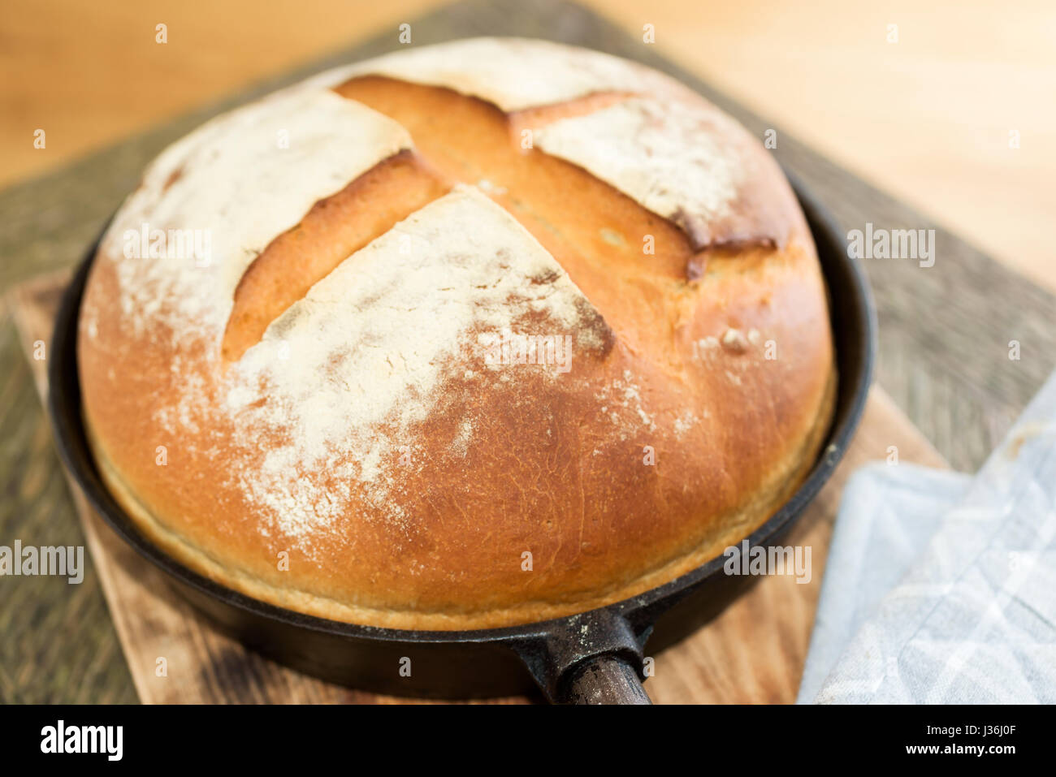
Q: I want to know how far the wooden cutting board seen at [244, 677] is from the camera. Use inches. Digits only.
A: 18.6
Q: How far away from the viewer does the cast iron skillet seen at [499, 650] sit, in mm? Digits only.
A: 413
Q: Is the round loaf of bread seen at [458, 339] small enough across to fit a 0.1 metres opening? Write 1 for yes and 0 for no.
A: 0
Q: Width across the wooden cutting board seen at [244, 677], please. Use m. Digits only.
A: 0.244
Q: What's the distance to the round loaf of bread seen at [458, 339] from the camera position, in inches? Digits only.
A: 16.5
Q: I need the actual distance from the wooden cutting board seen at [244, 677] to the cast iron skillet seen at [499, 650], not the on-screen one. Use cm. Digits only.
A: 10.8
